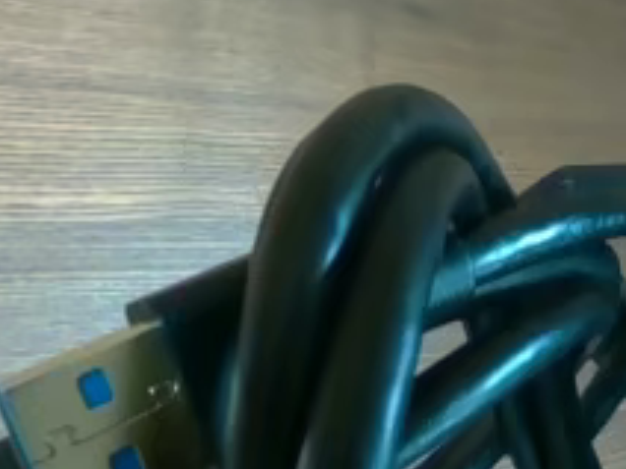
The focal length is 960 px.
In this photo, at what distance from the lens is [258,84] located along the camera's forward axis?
17.01 inches

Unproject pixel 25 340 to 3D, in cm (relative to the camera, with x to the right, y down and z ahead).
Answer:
(-10.5, 3.9, 34.5)

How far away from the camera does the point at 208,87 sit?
415mm

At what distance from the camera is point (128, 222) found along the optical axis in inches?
14.93

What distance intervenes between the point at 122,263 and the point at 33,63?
8.3cm

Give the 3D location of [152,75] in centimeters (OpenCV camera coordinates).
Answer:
(-6.7, -6.5, 39.7)

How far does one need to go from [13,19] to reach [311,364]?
32.3cm

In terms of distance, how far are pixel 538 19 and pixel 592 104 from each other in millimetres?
64

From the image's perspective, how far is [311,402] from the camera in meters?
0.072

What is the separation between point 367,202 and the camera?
0.079m

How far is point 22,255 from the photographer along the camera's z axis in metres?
0.349

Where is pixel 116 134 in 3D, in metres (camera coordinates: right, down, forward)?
(-0.078, -0.040, 0.383)

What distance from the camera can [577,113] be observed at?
0.583 meters

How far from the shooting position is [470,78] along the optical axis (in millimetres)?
525

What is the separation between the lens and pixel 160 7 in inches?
15.98

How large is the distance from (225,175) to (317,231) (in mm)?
341
